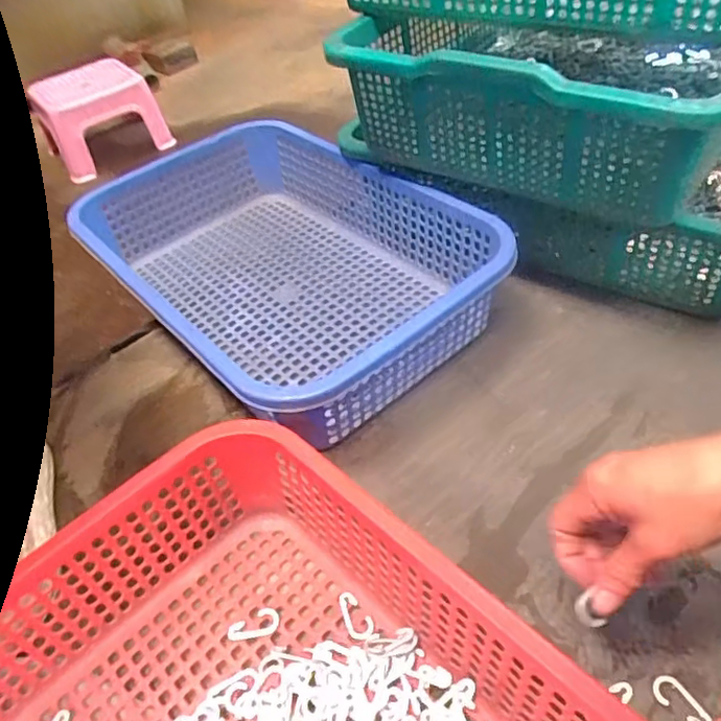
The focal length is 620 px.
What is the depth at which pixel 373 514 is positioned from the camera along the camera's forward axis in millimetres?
398

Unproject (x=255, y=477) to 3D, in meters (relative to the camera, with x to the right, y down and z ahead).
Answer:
(-0.082, 0.091, 0.484)

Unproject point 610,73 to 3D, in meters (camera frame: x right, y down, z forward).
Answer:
(0.282, -0.323, 0.700)

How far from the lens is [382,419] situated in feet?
1.901

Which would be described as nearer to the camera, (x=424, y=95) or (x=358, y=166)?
(x=424, y=95)

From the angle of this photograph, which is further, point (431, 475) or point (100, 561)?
point (431, 475)

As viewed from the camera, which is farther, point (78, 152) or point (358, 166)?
point (78, 152)

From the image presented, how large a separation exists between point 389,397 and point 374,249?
0.238 metres

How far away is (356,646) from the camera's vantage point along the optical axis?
0.433m

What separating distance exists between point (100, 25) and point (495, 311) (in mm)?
1543

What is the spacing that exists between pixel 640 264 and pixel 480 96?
0.241 metres

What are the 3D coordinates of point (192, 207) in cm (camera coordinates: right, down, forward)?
(-22.1, -20.2, 82.0)

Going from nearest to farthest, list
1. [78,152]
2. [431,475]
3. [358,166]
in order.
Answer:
[431,475], [358,166], [78,152]

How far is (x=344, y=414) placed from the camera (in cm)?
55.2

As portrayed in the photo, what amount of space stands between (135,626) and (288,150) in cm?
58.9

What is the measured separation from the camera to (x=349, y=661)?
1.390ft

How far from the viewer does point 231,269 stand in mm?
763

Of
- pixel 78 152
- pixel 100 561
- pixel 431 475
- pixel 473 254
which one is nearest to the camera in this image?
pixel 100 561

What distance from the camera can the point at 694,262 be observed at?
58.6 cm

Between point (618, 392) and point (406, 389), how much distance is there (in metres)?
0.193

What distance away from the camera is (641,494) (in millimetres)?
318

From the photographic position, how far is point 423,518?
0.507 metres

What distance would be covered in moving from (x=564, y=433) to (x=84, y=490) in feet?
1.420
